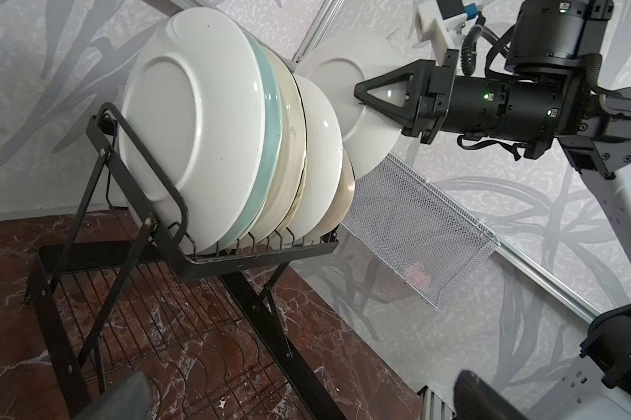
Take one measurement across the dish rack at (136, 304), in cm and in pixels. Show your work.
Actual span ≈ 45.5 cm
Edge pixels: (42, 246), (345, 418)
Apparent span = √((345 - 42)² + (418 - 246)²) = 348 px
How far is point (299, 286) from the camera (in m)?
0.779
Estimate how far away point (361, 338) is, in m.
0.761
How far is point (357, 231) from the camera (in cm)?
73.0
